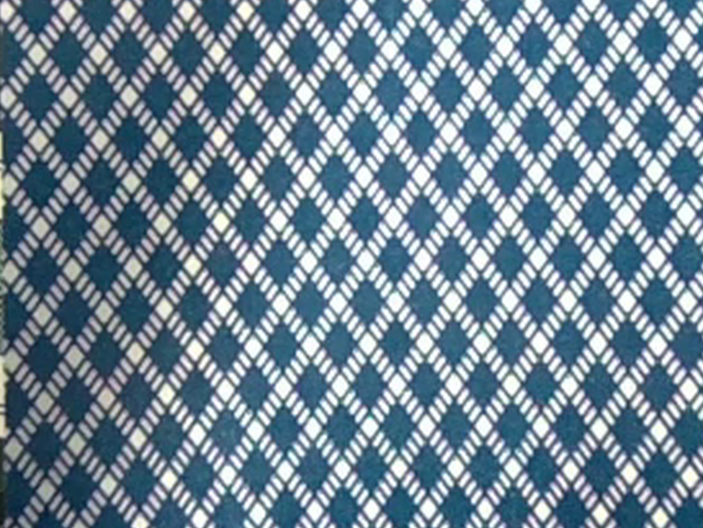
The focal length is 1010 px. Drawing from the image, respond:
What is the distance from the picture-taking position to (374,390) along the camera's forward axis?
72mm

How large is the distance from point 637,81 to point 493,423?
0.085ft

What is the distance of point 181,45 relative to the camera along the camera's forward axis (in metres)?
0.072

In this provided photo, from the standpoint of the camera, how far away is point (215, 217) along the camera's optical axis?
0.072 meters

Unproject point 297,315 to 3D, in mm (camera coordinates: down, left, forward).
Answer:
(3, 4, 72)

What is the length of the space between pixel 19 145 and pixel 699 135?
0.048 m

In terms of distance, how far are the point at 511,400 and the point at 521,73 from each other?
0.023m

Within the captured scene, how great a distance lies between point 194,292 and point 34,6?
0.023 metres

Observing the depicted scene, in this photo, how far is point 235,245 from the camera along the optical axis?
0.237 feet

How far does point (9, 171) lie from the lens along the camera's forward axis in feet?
0.240

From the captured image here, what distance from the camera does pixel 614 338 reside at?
7.0cm

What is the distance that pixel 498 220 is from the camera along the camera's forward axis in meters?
0.070

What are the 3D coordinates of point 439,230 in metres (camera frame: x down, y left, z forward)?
(-0.002, -0.006, 0.071)

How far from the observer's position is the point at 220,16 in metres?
0.072

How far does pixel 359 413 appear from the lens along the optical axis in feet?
0.237

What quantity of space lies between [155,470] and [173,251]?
0.051 ft

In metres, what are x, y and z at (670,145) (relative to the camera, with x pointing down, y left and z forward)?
(-0.008, -0.022, 0.069)

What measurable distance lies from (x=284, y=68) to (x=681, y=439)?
3.8 centimetres
